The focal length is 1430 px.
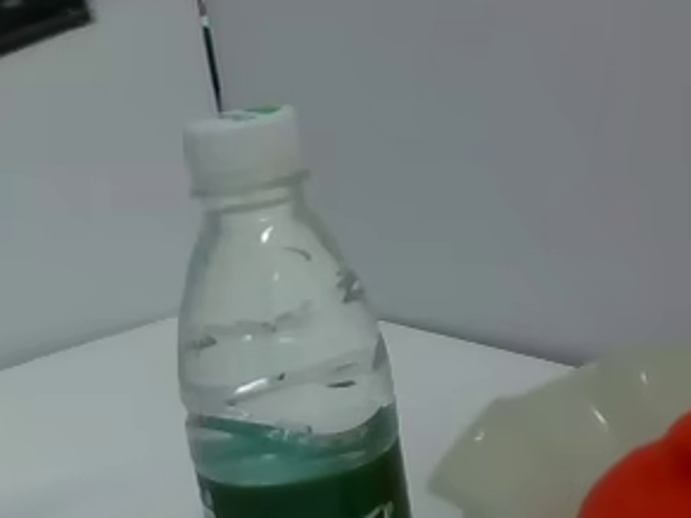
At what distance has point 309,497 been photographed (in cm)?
38.7

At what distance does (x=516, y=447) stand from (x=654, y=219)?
18.7cm

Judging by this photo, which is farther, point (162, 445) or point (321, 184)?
point (321, 184)

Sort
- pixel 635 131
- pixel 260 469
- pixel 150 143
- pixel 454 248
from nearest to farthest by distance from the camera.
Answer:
1. pixel 260 469
2. pixel 635 131
3. pixel 454 248
4. pixel 150 143

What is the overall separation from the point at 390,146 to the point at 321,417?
0.408m

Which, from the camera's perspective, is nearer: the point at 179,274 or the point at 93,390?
the point at 93,390

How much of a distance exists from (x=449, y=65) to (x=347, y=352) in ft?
1.174

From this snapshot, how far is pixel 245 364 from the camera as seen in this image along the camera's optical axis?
385mm

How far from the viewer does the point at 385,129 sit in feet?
2.560

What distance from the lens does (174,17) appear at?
0.892 meters

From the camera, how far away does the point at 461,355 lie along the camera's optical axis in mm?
749

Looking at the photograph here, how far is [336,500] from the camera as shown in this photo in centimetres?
38.9

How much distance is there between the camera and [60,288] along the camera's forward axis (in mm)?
874

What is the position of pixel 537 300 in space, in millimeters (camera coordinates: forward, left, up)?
(717, -93, -20)

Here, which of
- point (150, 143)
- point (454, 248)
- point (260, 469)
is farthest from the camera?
point (150, 143)

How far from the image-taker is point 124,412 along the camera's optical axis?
741mm

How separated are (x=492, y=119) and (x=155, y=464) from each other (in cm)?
23.2

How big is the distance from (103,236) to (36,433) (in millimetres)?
190

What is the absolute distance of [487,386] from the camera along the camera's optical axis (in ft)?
2.286

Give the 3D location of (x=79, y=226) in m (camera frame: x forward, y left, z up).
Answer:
(0.876, 0.164, 0.020)

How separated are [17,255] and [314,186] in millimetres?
184

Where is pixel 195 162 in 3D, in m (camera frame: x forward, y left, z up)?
(0.387, 0.040, 0.026)

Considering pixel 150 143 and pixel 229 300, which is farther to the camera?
pixel 150 143
